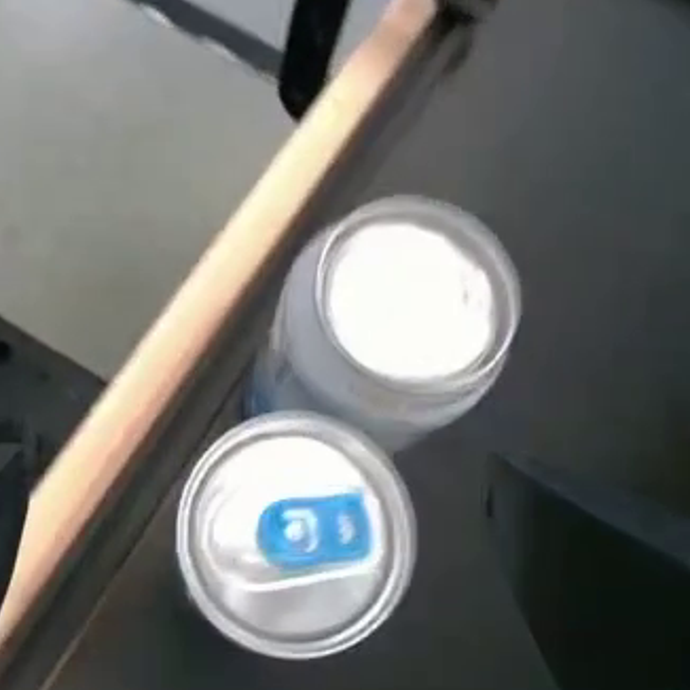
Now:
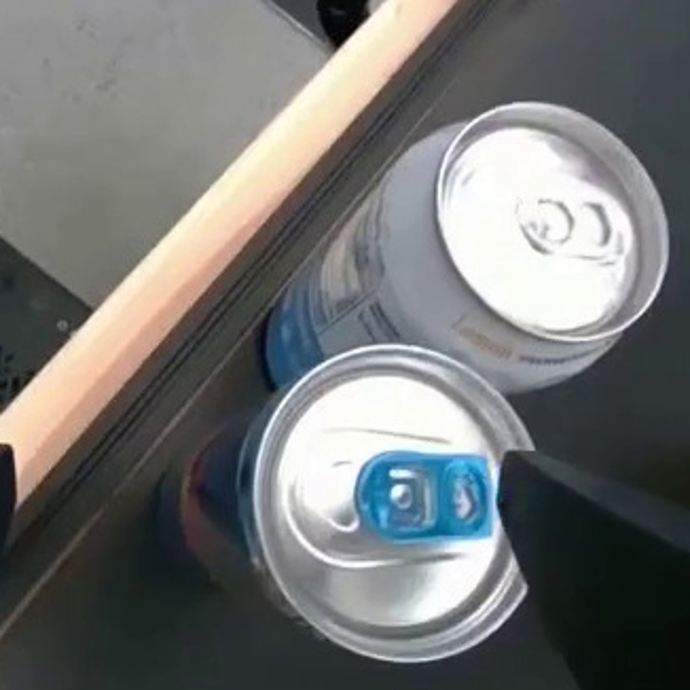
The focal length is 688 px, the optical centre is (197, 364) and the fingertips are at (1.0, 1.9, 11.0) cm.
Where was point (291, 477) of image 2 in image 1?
[208, 526]
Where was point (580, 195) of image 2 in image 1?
[445, 265]
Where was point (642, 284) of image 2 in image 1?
[503, 328]
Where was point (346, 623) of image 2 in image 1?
[265, 635]
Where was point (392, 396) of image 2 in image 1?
[283, 456]
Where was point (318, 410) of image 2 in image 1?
[228, 472]
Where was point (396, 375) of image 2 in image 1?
[289, 437]
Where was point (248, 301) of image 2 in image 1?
[220, 377]
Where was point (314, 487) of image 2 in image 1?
[226, 532]
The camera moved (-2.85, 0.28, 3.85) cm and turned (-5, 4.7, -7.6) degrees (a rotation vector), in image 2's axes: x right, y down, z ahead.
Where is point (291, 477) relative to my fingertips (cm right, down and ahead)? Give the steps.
In image 1: (208, 526)
Lens distortion: small
Corrected for the turn = (208, 526) rotated by (5, -4.7, 7.6) degrees = (135, 461)
Disparity in x = 135 − 291 = -156 px
Pixels from centre = 135 − 197 = -62 px
Depth = (focal length × move right − pixels from centre × move ahead) / disparity = (688 × (-2.85) − (-62) × 3.85) / (-156) = (-1960.8 − (-238.7)) / (-156) = -1722.1 / (-156) = 11.0 cm
Right of the camera = (x − centre x) × depth / focal length = (291 − 197) × 11.0 / 688 = 1.5 cm
Down from the camera = (y − centre y) × depth / focal length = (477 − 364) × 11.0 / 688 = 1.8 cm
Offset = (right, down, depth) − fingertips = (1.5, 1.8, 11.0) − (1.0, 1.9, 11.0) = (0.5, -0.1, 0.0) cm
Between the fingers? yes
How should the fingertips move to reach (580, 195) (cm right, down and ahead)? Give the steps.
In image 1: (445, 265)
Lens distortion: small
Corrected for the turn = (445, 265) rotated by (5, -4.7, 7.6) degrees = (401, 236)
Disparity in x = 401 − 580 = -179 px
Pixels from centre = 401 − 197 = 204 px
Depth = (focal length × move right − pixels from centre × move ahead) / disparity = (688 × (-2.85) − 204 × 3.85) / (-179) = (-1960.8 − 785.4) / (-179) = -2746.2 / (-179) = 15.3 cm
Right of the camera = (x − centre x) × depth / focal length = (580 − 197) × 15.3 / 688 = 8.5 cm
Down from the camera = (y − centre y) × depth / focal length = (195 − 364) × 15.3 / 688 = -3.8 cm
Offset = (right, down, depth) − fingertips = (8.5, -3.8, 15.3) − (1.0, 1.9, 11.0) = (7.5, -5.7, 4.3) cm
Between the fingers? no
